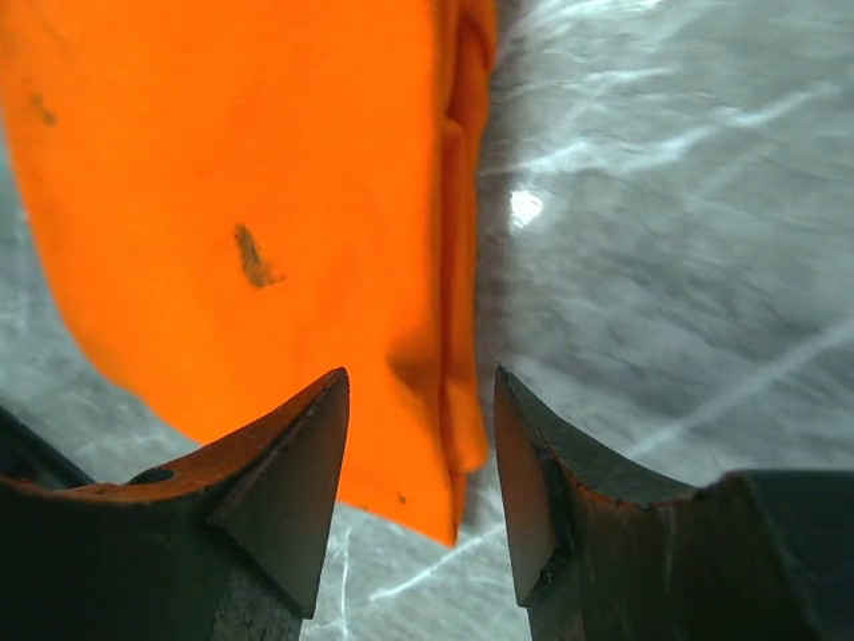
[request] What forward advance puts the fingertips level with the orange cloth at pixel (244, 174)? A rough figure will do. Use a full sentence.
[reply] Along the gripper's pointing direction, the orange cloth at pixel (244, 174) lies ahead of the fingertips by 6 cm.
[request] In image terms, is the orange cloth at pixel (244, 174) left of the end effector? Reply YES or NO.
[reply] YES
